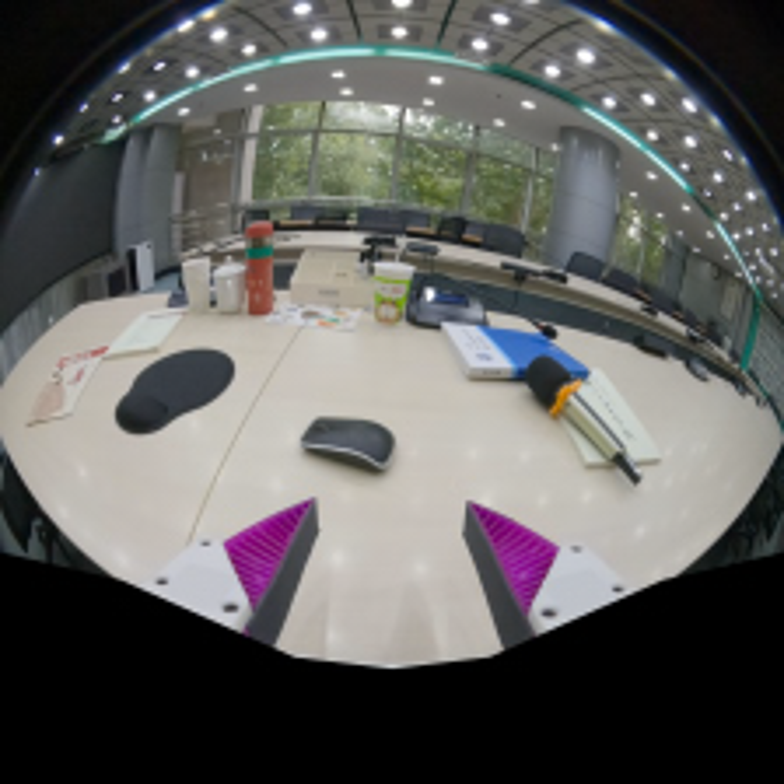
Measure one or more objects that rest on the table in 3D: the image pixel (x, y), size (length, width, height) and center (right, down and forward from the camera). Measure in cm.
- black computer mouse: [355, 442]; [10.4, 5.5, 2.7]; [-5.0, 6.0, 34.8] cm

